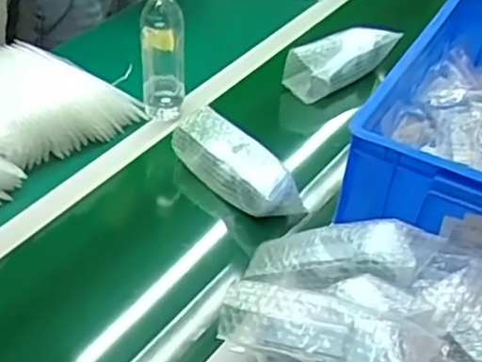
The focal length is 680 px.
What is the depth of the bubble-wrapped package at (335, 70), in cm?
117.2
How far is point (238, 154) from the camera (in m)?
0.942
